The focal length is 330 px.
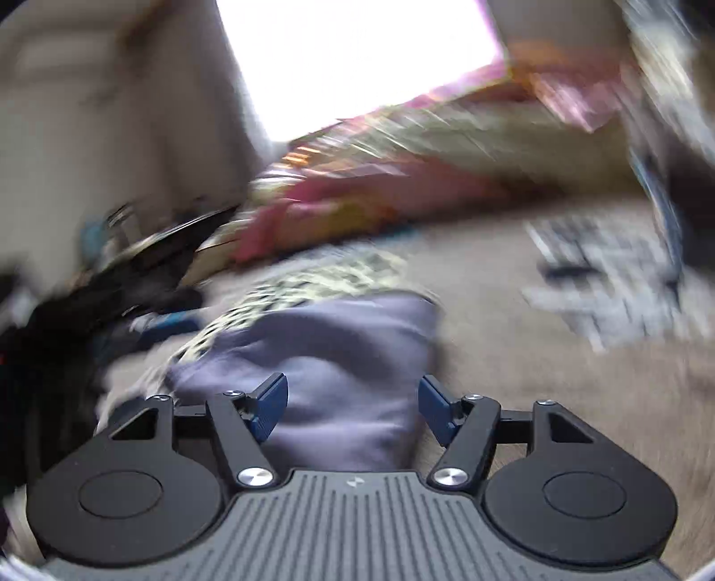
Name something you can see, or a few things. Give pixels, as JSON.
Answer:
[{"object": "purple garment", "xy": [331, 353]}, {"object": "bright window", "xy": [358, 63]}]

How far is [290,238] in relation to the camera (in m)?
0.776

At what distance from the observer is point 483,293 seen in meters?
0.289

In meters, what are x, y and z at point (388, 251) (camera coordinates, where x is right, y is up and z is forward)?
(0.057, 0.077, 0.513)

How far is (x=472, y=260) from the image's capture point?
368 millimetres

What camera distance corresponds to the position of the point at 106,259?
1264mm

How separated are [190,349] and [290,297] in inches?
6.34

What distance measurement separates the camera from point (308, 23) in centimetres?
132.0

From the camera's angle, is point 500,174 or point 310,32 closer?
point 500,174

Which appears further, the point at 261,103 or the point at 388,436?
the point at 261,103

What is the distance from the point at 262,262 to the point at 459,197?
0.496 meters

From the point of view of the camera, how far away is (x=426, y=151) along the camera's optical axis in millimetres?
572

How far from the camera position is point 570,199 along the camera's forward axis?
0.442 m

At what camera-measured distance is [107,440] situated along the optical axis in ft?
0.187

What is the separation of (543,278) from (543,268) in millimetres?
23

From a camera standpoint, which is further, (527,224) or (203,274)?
(203,274)

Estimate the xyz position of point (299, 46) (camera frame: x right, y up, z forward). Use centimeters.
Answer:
(-28.5, 138.5, 139.4)

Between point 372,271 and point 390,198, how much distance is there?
234mm
